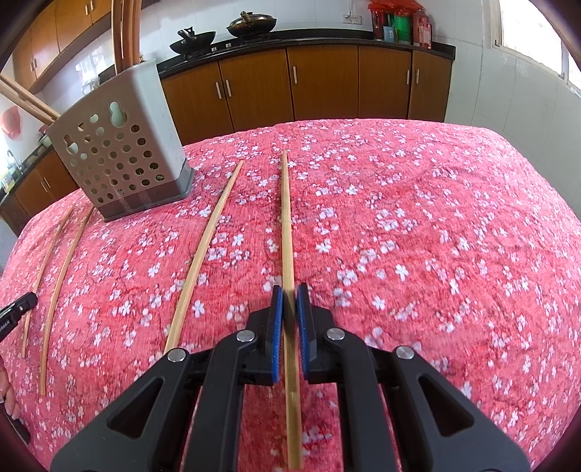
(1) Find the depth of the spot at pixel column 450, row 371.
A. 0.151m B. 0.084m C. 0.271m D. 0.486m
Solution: B
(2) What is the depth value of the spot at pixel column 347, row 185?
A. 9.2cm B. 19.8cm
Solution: B
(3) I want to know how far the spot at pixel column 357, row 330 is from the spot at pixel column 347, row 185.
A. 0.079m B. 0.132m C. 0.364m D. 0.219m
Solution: B
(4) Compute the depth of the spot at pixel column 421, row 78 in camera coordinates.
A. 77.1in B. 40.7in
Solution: B
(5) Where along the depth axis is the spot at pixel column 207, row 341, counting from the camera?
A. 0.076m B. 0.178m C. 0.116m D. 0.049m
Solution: C
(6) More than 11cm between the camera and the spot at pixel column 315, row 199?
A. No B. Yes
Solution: B
